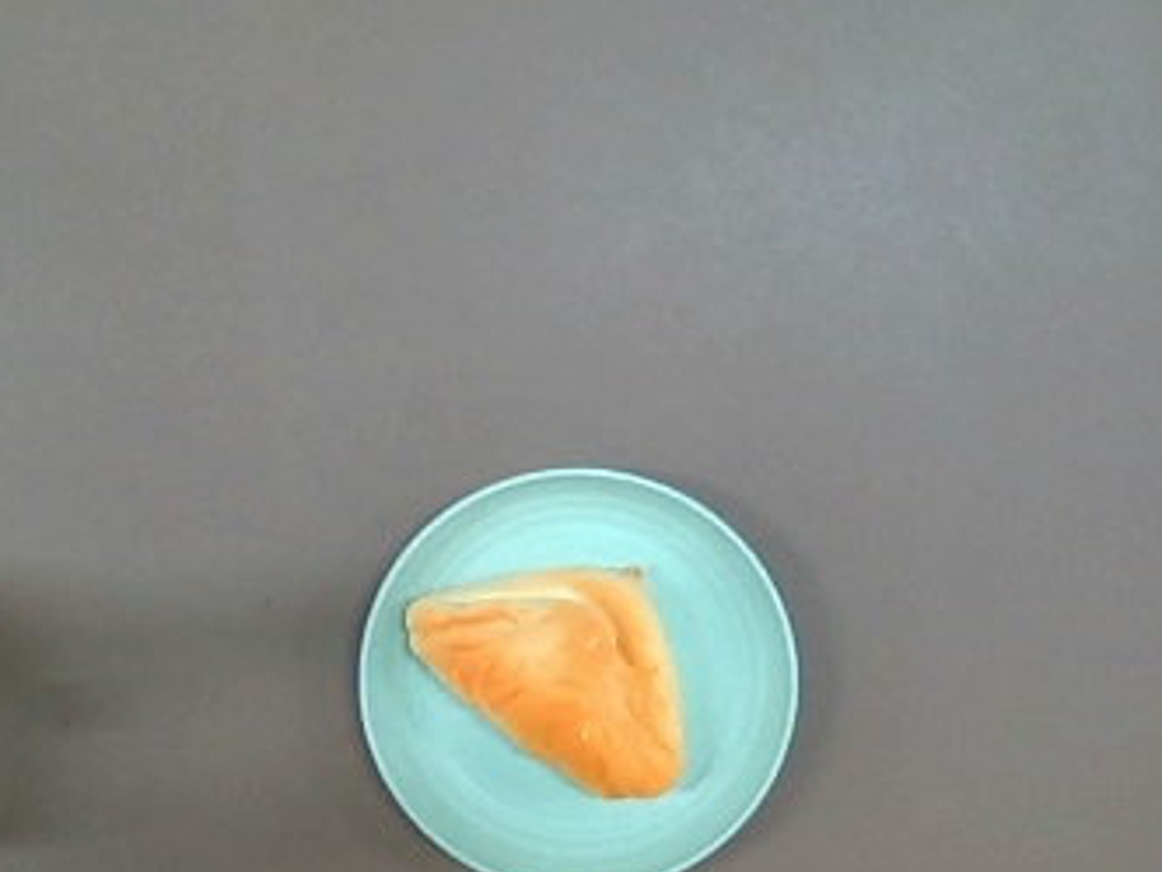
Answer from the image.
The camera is 62.5cm above the table.
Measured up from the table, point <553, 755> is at 3.4cm.
